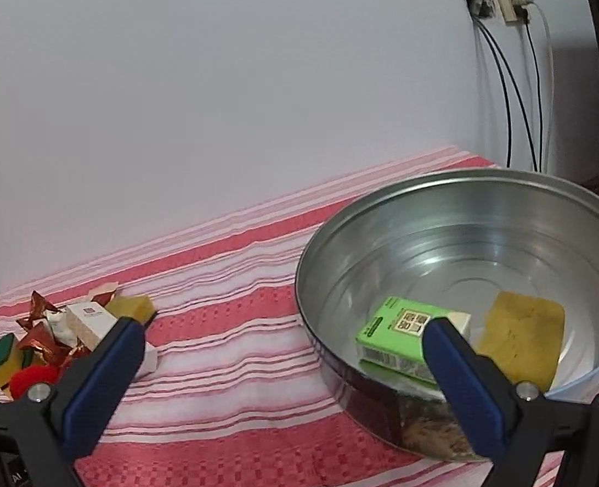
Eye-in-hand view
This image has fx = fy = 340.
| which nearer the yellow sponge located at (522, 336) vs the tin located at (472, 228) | the yellow sponge |
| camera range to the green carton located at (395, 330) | 21.0 centimeters |
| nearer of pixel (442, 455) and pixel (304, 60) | pixel (442, 455) |
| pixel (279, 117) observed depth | 54.0 centimeters |
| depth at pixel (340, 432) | 18.7 centimeters |
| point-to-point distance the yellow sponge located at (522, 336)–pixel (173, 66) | 57.7 centimeters |
